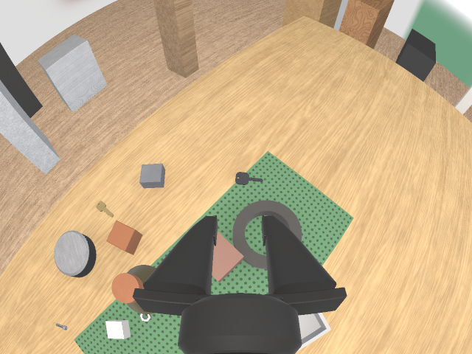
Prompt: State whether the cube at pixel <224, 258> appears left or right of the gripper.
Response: left

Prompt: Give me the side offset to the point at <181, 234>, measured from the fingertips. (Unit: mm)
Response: 98 left

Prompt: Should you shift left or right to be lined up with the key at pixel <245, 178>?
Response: right

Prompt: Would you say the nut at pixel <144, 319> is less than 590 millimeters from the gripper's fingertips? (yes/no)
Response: yes

